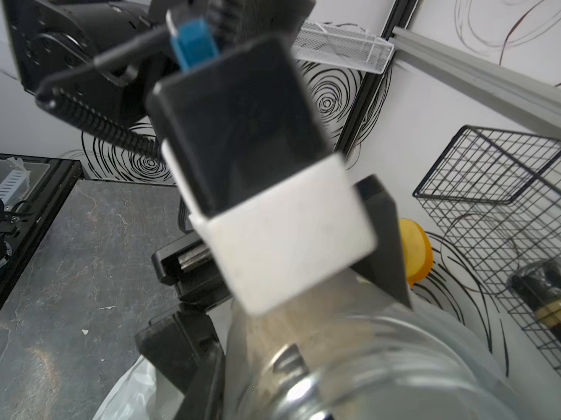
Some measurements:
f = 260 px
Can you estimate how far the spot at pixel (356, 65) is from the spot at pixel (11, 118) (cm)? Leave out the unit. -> 81.0
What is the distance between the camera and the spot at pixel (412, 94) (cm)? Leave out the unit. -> 58.3
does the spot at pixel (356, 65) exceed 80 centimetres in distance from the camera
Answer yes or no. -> no
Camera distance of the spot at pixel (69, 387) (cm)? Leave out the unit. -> 33.3
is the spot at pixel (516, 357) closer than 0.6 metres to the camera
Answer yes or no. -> yes
